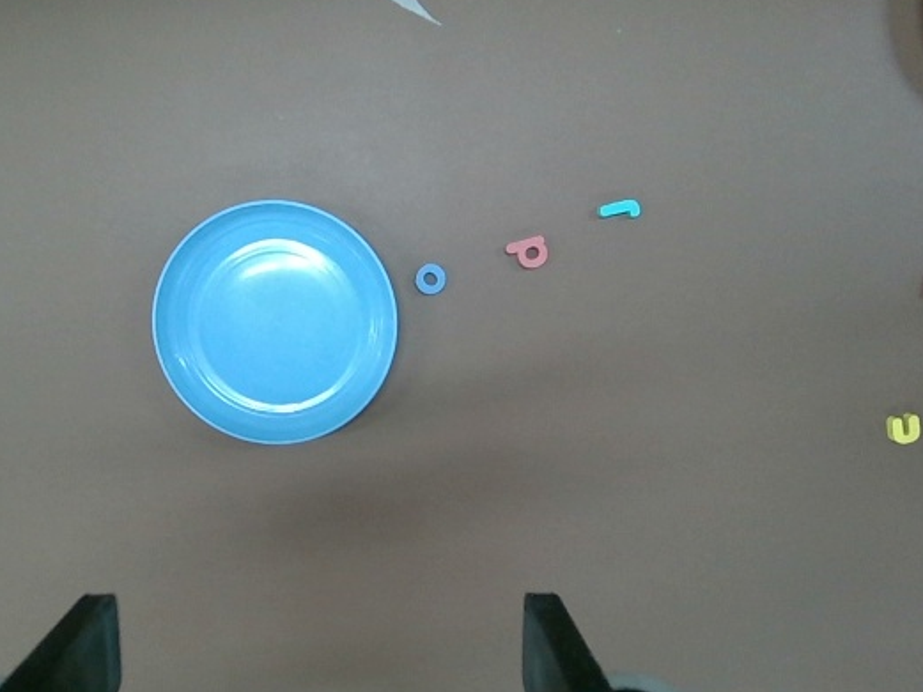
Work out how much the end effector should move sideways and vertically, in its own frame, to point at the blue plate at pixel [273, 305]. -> Aligning the claw with the blue plate at pixel [273, 305] in the end effector's frame takes 6.8 centimetres to the left and 6.3 centimetres up.
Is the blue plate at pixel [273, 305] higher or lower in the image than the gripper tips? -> In the image, the blue plate at pixel [273, 305] appears higher than the gripper tips.
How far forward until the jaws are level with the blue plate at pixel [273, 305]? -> Approx. 41.3 centimetres.
